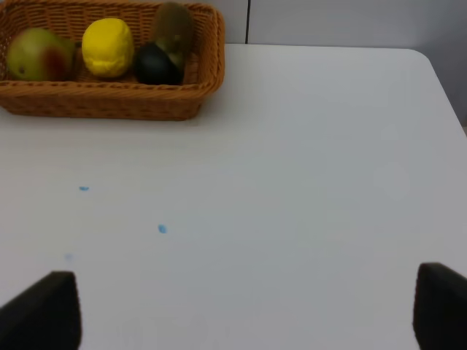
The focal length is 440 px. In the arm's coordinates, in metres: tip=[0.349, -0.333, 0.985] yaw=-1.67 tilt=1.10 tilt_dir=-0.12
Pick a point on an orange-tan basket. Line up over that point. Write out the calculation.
Orange-tan basket: at (86, 96)
Where the gripper would land: below the image
Offset right in the image ≈ -0.157 m
Offset up in the image ≈ 0.329 m
Image right, in the arm's axes = (cos(yaw), sin(yaw)) = (cos(-1.67), sin(-1.67)) = (-0.099, -0.995)
Image up, in the arm's axes = (-sin(yaw), cos(yaw)) = (0.995, -0.099)
Move = offset right × image right + offset up × image up = -0.157 × (-0.099, -0.995) + 0.329 × (0.995, -0.099) = (0.343, 0.124) m
New position = tip + move = (0.349, -0.333) + (0.343, 0.124) = (0.692, -0.209) m
Distance to move = √(0.343² + 0.124²) = 0.365 m
Lined up before moving (within 0.02 m)? 0.365 ≥ 0.02, so no
